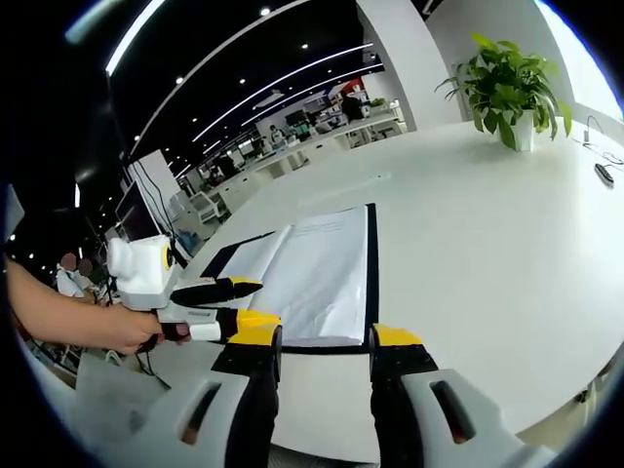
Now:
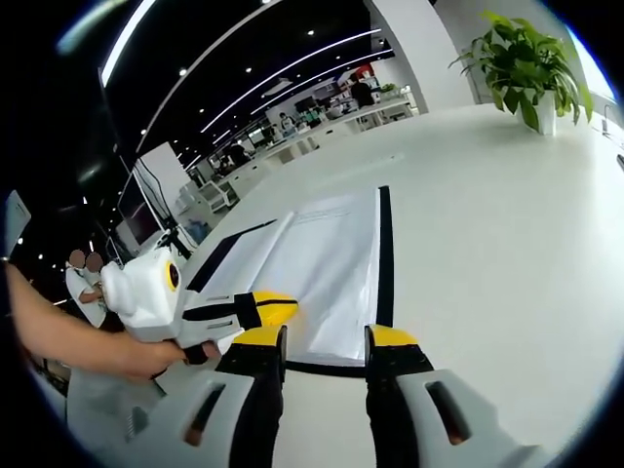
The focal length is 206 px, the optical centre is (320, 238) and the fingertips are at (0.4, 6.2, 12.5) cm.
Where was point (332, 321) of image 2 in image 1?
[331, 314]
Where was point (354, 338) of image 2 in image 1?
[351, 327]
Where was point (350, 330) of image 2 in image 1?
[348, 320]
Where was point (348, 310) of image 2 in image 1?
[345, 306]
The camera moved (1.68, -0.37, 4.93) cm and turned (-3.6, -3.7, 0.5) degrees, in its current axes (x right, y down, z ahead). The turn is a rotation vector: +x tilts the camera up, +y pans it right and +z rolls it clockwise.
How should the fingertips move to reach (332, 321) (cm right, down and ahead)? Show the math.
Same point in image 1: (331, 314)
Lens distortion: small
Corrected for the turn = (331, 314) rotated by (3.6, 3.7, -0.5) degrees = (345, 300)
Shift in y = 300 − 321 = -21 px
Pixels from centre = 300 − 238 = 62 px
Depth = (focal length × move down − pixels from centre × move ahead) / shift = (206 × (-0.37) − 62 × 4.93) / (-21) = (-76.22 − 305.66) / (-21) = -381.88 / (-21) = 18.2 cm
Right of the camera ≈ 1.2 cm
Down from the camera ≈ 7.8 cm
Offset = (right, down, depth) − fingertips = (1.2, 7.8, 18.2) − (0.4, 6.2, 12.5) = (0.8, 1.6, 5.7) cm
Is that point where the fingertips would close? no
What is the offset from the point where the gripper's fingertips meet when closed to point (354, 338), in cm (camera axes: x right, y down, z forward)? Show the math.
Same point in image 1: (351, 327)
Lens distortion: too large to triangulate
Depth ≈ 15.6 cm
Right of the camera ≈ 2.9 cm
Down from the camera ≈ 8.4 cm
Offset = (right, down, depth) − fingertips = (2.9, 8.4, 15.6) − (0.4, 6.2, 12.5) = (2.5, 2.2, 3.1) cm
Is that point where the fingertips would close? no
